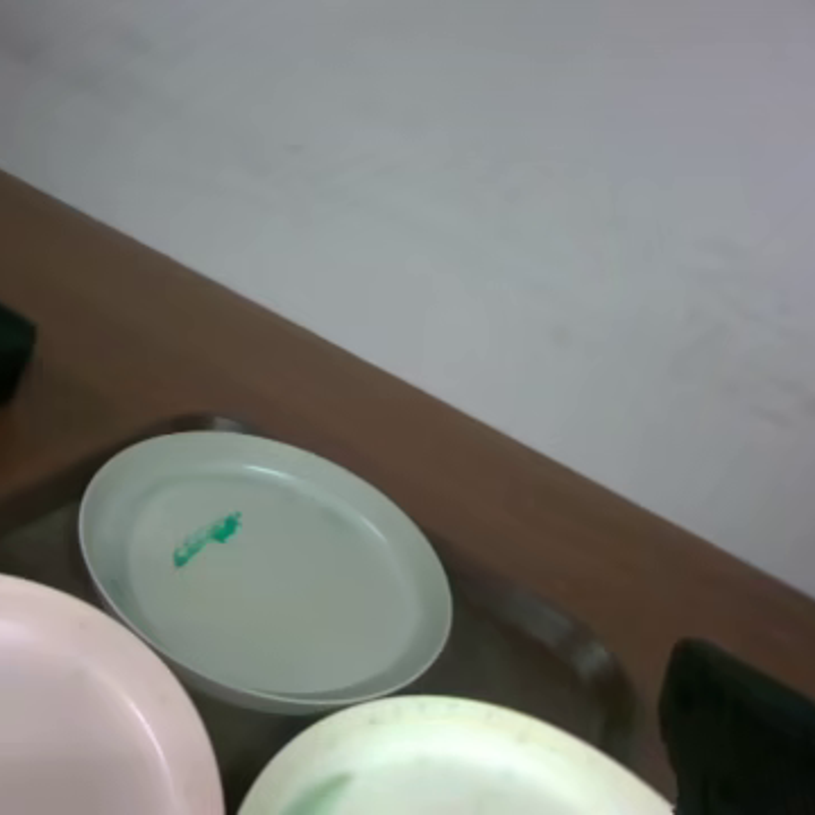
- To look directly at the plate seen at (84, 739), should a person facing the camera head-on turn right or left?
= right
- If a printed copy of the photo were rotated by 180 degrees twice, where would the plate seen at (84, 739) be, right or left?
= left
